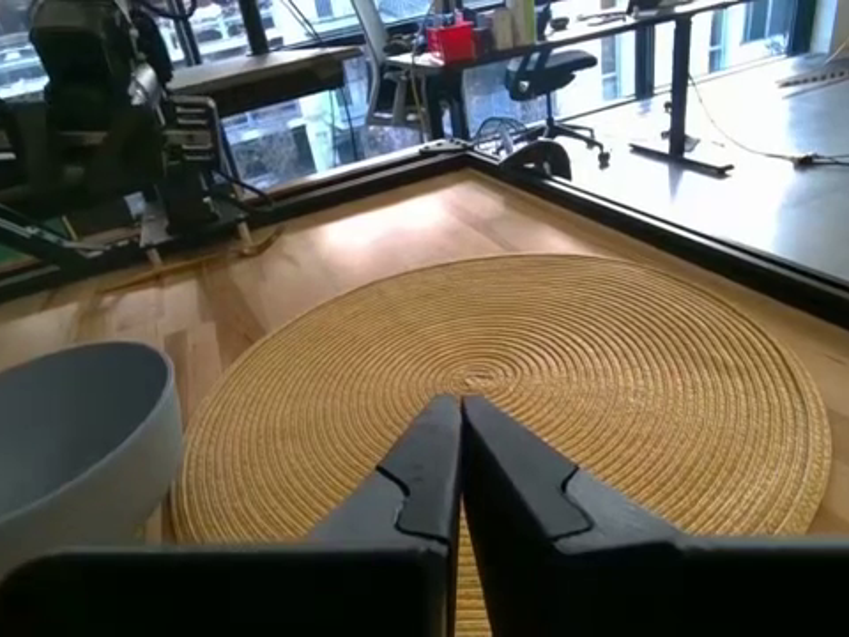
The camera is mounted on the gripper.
Nudging the bowl at pixel 29,475 so it sits further from the image's vertical centre line means moving it which way, right or left? left
Want the bowl at pixel 29,475 closer to the image centre? Push it from which side, right or left? left
